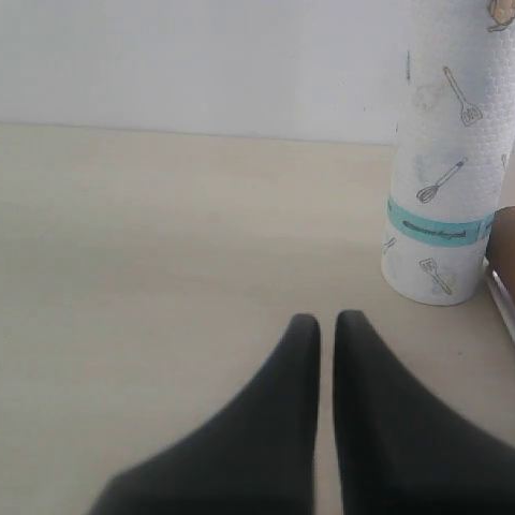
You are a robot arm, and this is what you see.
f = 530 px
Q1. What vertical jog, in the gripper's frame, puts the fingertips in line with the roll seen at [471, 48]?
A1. It's 6.4cm up in the gripper's frame.

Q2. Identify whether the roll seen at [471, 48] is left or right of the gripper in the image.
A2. I'd say right.

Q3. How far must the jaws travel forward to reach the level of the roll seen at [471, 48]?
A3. Roughly 22.8cm ahead of the tips.

